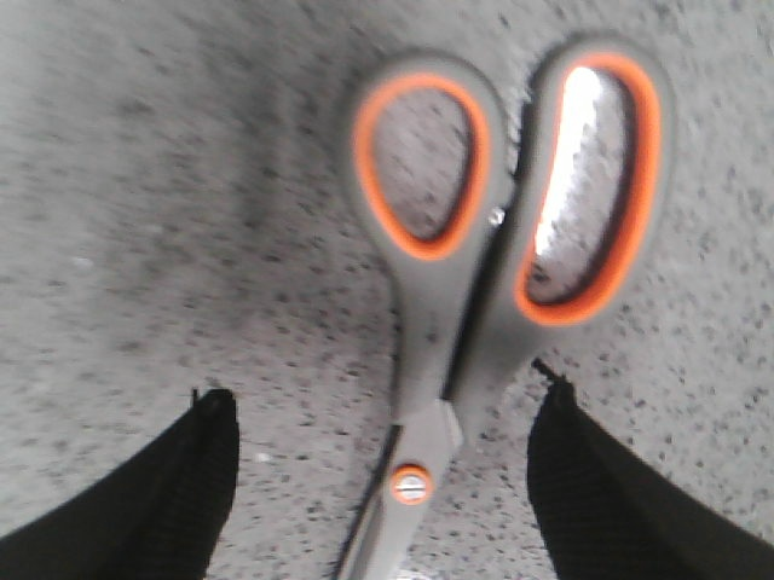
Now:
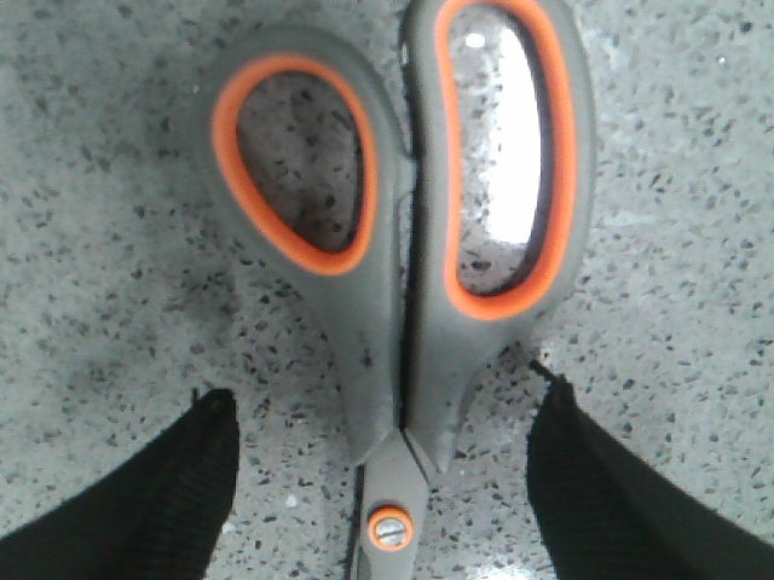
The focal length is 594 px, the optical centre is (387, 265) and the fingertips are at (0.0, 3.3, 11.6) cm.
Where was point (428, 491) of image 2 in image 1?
[448, 460]
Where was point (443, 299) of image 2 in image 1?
[508, 299]
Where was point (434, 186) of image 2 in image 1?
[526, 205]
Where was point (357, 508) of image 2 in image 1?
[382, 462]
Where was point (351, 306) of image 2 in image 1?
[429, 288]
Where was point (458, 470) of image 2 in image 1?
[476, 448]
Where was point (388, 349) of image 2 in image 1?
[453, 331]
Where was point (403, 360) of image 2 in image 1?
[460, 343]
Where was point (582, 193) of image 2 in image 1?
[645, 237]
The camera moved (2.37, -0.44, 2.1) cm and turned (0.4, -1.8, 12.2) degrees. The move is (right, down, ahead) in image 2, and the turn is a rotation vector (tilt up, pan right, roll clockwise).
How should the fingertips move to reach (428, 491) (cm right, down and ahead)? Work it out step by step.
In image 1: (448, 460)
Lens distortion: small
With the camera's turn undone = (448, 460) rotated by (-0.4, 1.8, -12.2) degrees = (508, 446)
Shift in x = 508 − 428 = 80 px
Pixels from centre = 508 − 387 = 121 px
Depth = (focal length × move right − pixels from centre × move ahead) ÷ shift = (594 × 2.37 − 121 × 2.1) ÷ 80 = (1407.78 − 254.1) ÷ 80 = 1153.68 ÷ 80 = 14.4 cm
Right of the camera = (x − centre x) × depth ÷ focal length = (428 − 387) × 14.4 ÷ 594 = 1.0 cm
Down from the camera = (y − centre y) × depth ÷ focal length = (491 − 265) × 14.4 ÷ 594 = 5.5 cm
Offset = (right, down, depth) − fingertips = (1.0, 5.5, 14.4) − (0.0, 3.3, 11.6) = (1.0, 2.2, 2.8) cm
Would the fingertips close on that exact spot? no
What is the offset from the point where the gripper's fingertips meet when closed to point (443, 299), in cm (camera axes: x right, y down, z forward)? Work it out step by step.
In image 1: (508, 299)
Lens distortion: small
With the camera's turn undone = (508, 299) rotated by (-0.4, 1.8, -12.2) degrees = (532, 275)
Shift in x = 532 − 443 = 89 px
Pixels from centre = 532 − 387 = 145 px
Depth = (focal length × move right − pixels from centre × move ahead) ÷ shift = (594 × 2.37 − 145 × 2.1) ÷ 89 = (1407.78 − 304.5) ÷ 89 = 1103.28 ÷ 89 = 12.4 cm
Right of the camera = (x − centre x) × depth ÷ focal length = (443 − 387) × 12.4 ÷ 594 = 1.2 cm
Down from the camera = (y − centre y) × depth ÷ focal length = (299 − 265) × 12.4 ÷ 594 = 0.7 cm
Offset = (right, down, depth) − fingertips = (1.2, 0.7, 12.4) − (0.0, 3.3, 11.6) = (1.2, -2.6, 0.8) cm
Would the fingertips close on that exact spot? no
